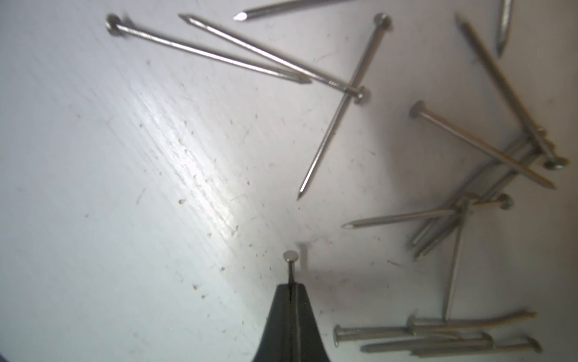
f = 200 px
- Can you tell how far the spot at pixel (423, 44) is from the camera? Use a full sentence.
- In this image, the depth of the spot at pixel (423, 44) is roughly 3.1 inches.
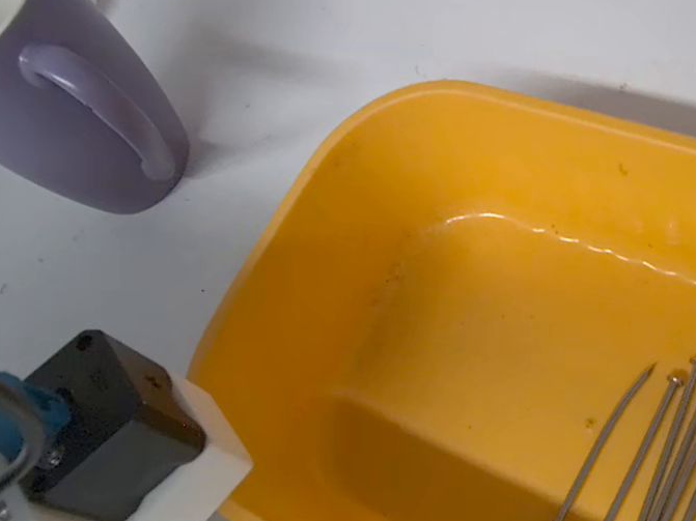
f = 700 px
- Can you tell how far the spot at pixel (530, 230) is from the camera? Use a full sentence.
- In this image, the depth of the spot at pixel (530, 230) is roughly 11.7 inches.
